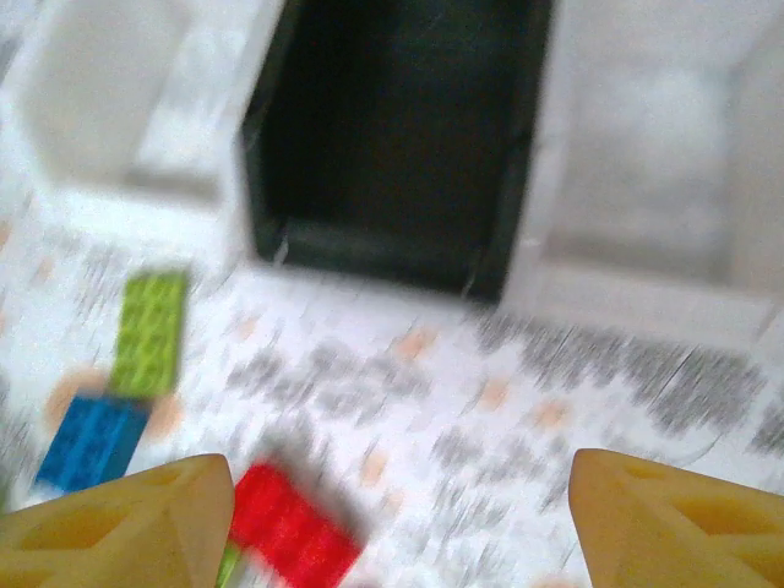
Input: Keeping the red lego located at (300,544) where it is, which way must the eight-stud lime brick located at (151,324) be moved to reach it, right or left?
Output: Right
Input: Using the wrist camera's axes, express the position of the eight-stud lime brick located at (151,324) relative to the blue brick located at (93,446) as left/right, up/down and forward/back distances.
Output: 16 mm to the right, 58 mm up, 24 mm forward
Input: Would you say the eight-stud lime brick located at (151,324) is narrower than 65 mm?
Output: Yes
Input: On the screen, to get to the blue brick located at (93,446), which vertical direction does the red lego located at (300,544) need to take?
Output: Up
